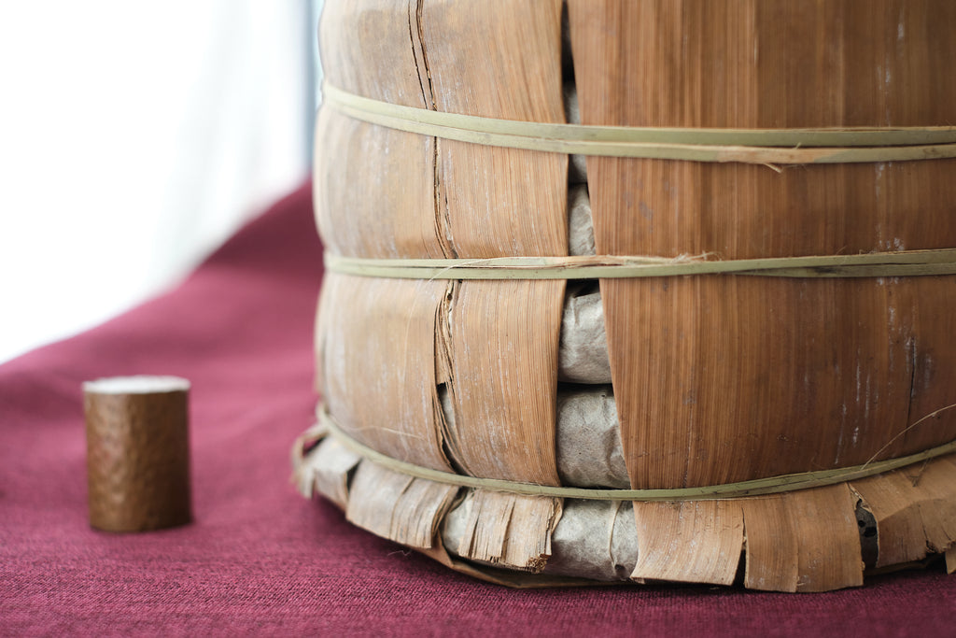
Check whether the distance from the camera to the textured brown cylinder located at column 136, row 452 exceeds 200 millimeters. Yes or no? Yes
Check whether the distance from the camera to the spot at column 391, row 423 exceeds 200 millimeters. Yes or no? Yes
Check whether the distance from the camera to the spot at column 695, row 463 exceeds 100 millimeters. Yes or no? Yes
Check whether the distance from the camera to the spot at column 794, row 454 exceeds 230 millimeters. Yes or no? Yes
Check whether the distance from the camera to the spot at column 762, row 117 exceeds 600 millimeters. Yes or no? No
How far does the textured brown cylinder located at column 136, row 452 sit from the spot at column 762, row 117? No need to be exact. Approx. 19 centimeters
